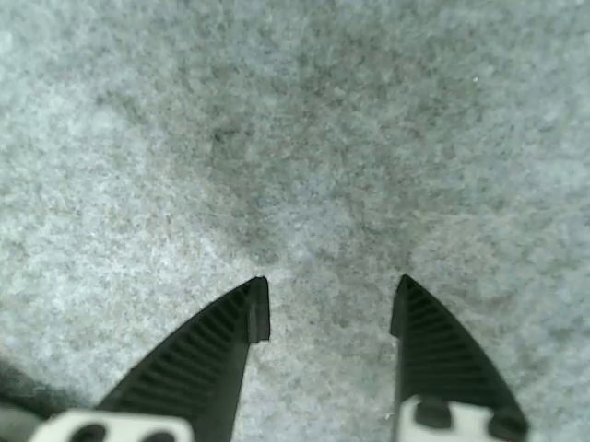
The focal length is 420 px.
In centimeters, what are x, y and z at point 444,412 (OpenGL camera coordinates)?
(2.8, -3.5, -7.5)

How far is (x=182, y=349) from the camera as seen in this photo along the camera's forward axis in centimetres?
9.7

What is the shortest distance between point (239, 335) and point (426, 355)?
0.045 metres

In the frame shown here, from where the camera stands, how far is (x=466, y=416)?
7.5cm

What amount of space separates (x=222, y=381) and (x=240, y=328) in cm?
2.0

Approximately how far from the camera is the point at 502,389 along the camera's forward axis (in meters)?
0.083

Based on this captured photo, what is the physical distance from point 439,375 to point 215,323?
5.3cm

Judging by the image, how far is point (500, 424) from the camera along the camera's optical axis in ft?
0.243

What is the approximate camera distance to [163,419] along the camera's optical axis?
7.7 centimetres

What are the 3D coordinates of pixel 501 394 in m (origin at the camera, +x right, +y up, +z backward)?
(0.042, -0.034, -0.081)

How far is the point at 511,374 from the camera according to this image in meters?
0.176

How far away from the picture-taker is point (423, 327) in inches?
4.07

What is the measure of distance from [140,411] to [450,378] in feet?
0.201

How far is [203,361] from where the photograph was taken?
9.4cm

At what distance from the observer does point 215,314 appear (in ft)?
0.359

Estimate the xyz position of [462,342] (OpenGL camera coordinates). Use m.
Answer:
(0.041, -0.029, -0.097)
